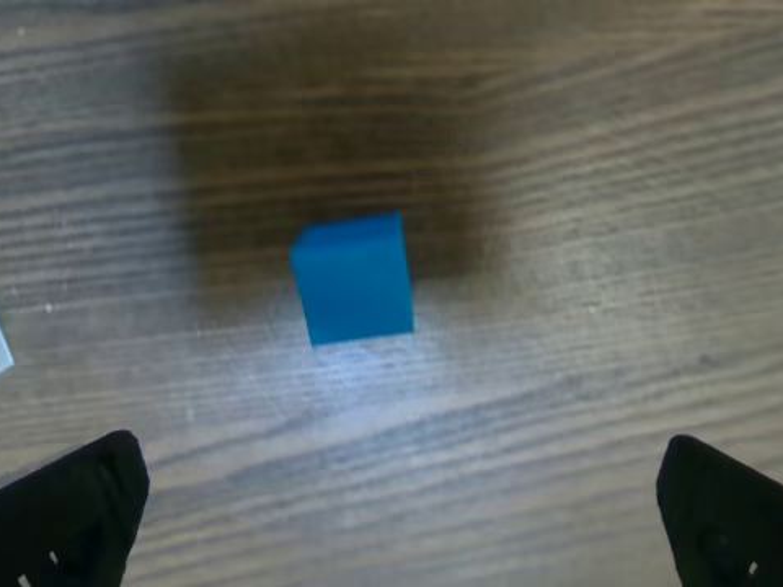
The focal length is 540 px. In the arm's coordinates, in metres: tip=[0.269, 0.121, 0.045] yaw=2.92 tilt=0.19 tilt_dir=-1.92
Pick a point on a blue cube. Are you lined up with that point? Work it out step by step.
Blue cube: pixel (354, 279)
Where the gripper would land: (402, 336)
Gap right in the image: about -0.012 m
Gap up in the image: about 0.025 m
Image right, in the arm's axes = (cos(yaw), sin(yaw)) = (cos(2.92), sin(2.92)) = (-0.976, 0.220)
Image up, in the arm's axes = (-sin(yaw), cos(yaw)) = (-0.220, -0.976)
Move = gap right * image right + gap up * image up = -0.012 * (-0.976, 0.220) + 0.025 * (-0.220, -0.976) = (0.006, -0.027) m
Goal = tip + move = (0.269, 0.121) + (0.006, -0.027) = (0.275, 0.094) m
Length of the move = sqrt(0.006^2 + (-0.027)^2) = 0.028 m
Lined up (within 0.02 m)? 0.028 >= 0.02, so no
